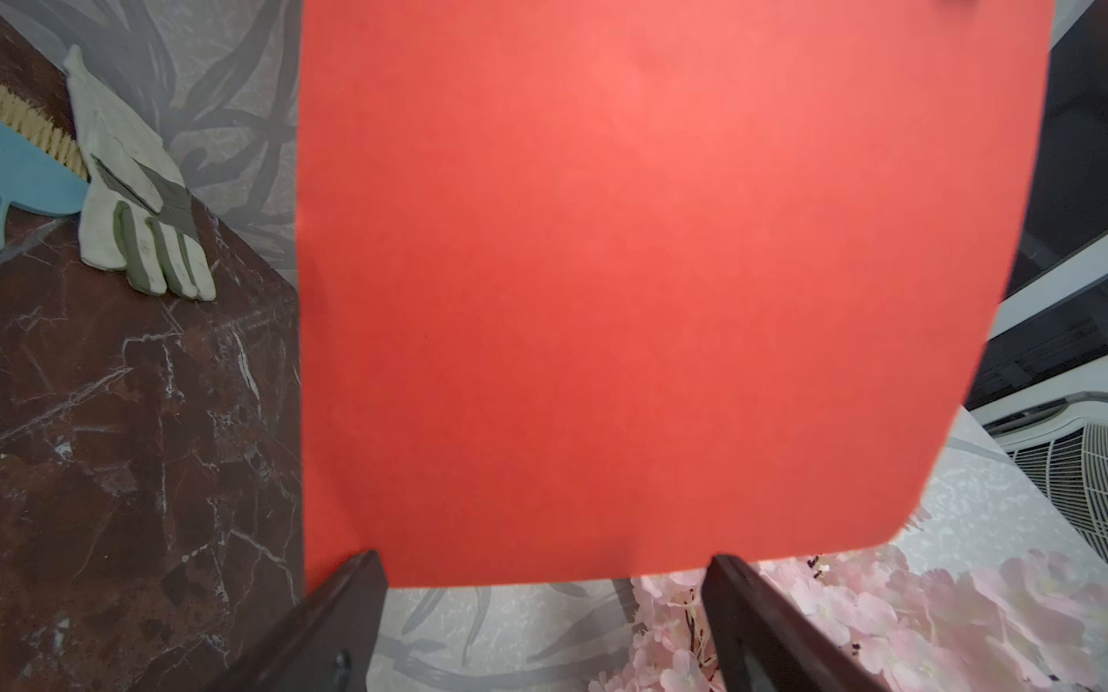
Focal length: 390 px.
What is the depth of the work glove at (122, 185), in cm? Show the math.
True size ≈ 25.2 cm
Opposite edges: (90, 73), (154, 294)
Size in the image = √((154 − 90)² + (294 − 73)²) = 230 px
Distance from the camera = focal length × true size ÷ size in the image = 390 × 25.2 ÷ 230 = 42.7 cm
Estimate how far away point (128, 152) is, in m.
0.434
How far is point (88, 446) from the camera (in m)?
0.296
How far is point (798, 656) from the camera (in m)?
0.064
